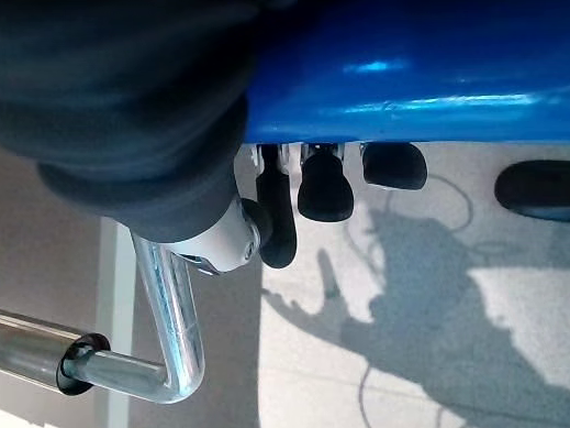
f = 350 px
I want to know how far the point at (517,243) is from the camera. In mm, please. 466 millimetres
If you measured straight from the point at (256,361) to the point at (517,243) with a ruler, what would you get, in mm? 449 millimetres
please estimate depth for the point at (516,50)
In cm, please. 6.4 centimetres
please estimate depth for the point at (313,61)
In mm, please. 81 millimetres
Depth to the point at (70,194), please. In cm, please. 6.5 centimetres
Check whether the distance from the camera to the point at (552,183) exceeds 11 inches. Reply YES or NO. YES
